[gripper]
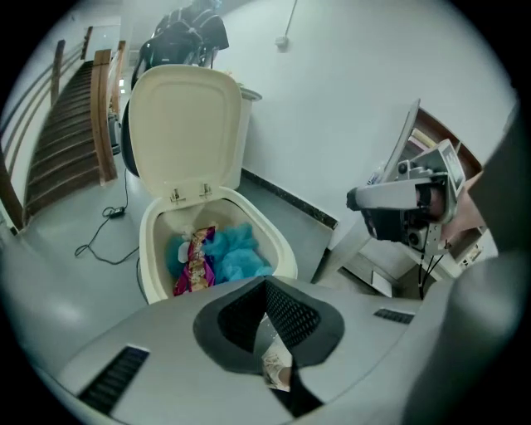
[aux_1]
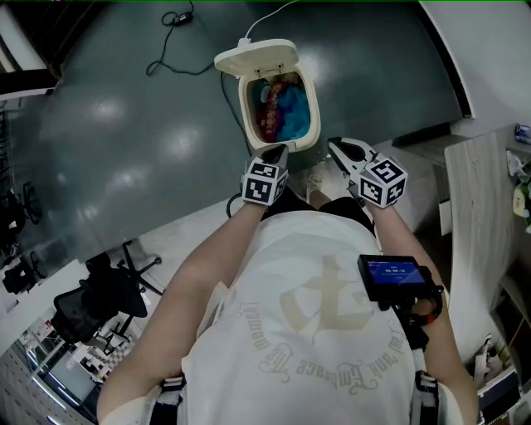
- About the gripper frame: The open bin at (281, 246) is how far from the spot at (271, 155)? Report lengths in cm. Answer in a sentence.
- The distance of the spot at (271, 155) from the open bin at (281, 246) is about 106.1 centimeters.
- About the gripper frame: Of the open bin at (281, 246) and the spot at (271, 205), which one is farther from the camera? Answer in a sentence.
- Between the spot at (271, 205) and the open bin at (281, 246), the greater distance from the camera belongs to the spot at (271, 205).
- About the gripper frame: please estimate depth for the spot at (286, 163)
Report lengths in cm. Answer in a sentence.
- The z-distance from the camera to the spot at (286, 163) is 102.6 centimeters.
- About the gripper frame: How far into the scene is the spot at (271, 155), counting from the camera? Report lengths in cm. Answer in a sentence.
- The range from the camera to the spot at (271, 155) is 108.4 centimeters.
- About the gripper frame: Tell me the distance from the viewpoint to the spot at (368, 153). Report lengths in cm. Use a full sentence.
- The camera's distance to the spot at (368, 153) comes out to 63.2 centimeters.
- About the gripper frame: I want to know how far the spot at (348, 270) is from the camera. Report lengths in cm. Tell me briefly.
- The depth at the spot at (348, 270) is 70.5 centimeters.
